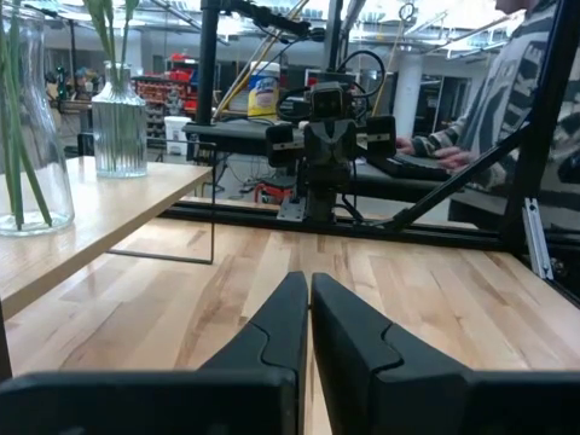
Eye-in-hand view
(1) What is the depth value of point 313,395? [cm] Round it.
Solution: That's 29 cm.
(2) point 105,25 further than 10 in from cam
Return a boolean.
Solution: true
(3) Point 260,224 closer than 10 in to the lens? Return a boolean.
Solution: false
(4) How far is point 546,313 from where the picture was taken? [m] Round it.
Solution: Point 546,313 sits about 0.55 m away.
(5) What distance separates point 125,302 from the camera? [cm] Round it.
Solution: About 47 cm from the camera.
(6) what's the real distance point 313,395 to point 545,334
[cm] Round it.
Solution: The distance is about 37 cm.
